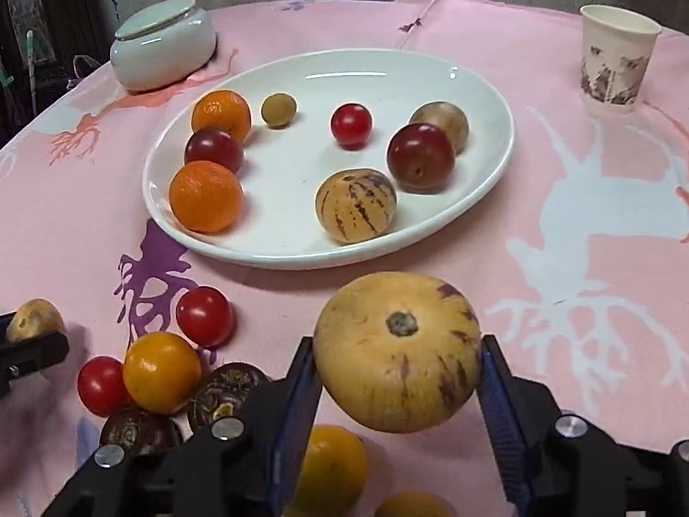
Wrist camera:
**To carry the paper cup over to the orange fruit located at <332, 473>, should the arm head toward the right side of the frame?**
no

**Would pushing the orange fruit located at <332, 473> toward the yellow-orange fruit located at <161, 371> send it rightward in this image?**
no

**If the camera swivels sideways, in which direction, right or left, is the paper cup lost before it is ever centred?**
left

